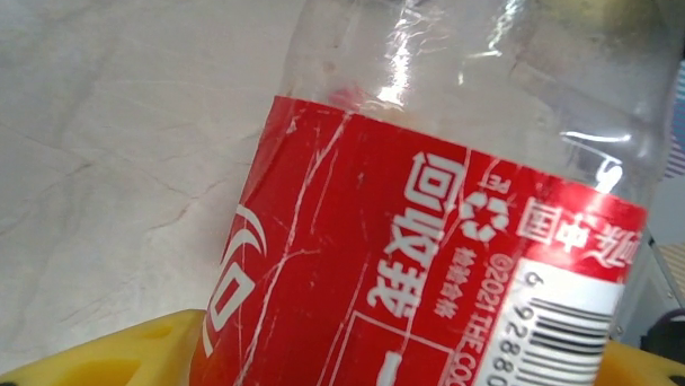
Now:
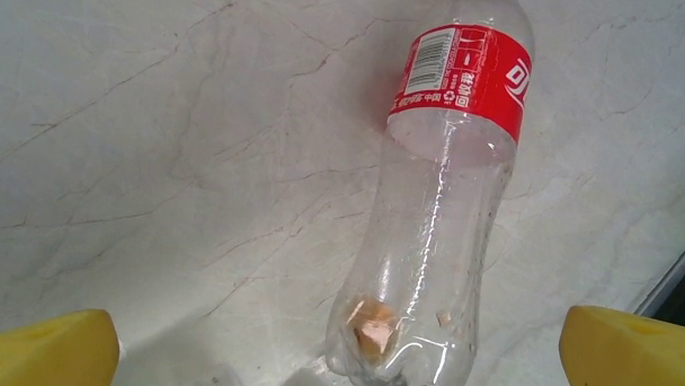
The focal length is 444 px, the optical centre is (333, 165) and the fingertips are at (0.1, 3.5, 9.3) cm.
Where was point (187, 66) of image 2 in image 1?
[37, 231]
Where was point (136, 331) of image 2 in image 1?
out of view
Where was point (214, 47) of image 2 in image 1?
[68, 210]
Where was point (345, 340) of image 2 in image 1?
out of view
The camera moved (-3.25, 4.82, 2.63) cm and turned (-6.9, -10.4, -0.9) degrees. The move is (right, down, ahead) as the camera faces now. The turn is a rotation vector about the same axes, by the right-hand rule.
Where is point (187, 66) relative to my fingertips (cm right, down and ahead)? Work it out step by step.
Match in image 1: (37, 231)
Lens distortion: small
With the camera's turn undone = (37, 231) rotated by (6.9, 10.4, 0.9) degrees = (144, 170)
Disparity in y = 170 - 66 = 104 px
Pixels from centre = 170 - 165 = 5 px
Depth = (focal length * move down - pixels from centre * move ahead) / disparity = (444 * 4.82 - 5 * 2.63) / 104 = (2140.08 - 13.15) / 104 = 2126.93 / 104 = 20.5 cm
Right of the camera = (x - centre x) * depth / focal length = (187 - 333) * 20.5 / 444 = -6.7 cm
Down from the camera = (y - centre y) * depth / focal length = (66 - 165) * 20.5 / 444 = -4.6 cm
Offset = (right, down, depth) - fingertips = (-6.7, -4.6, 20.5) - (0.1, 3.5, 9.3) = (-6.8, -8.1, 11.2) cm
Between the fingers? no
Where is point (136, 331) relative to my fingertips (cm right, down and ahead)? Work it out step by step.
Match in image 1: out of view, so can't triangulate
Depth ≈ 17.5 cm
Right of the camera = (x - centre x) * depth / focal length = (136 - 333) * 17.5 / 444 = -7.8 cm
Down from the camera = (y - centre y) * depth / focal length = (331 - 165) * 17.5 / 444 = 6.5 cm
Offset = (right, down, depth) - fingertips = (-7.8, 6.5, 17.5) - (0.1, 3.5, 9.3) = (-7.9, 3.0, 8.2) cm
Between the fingers? no
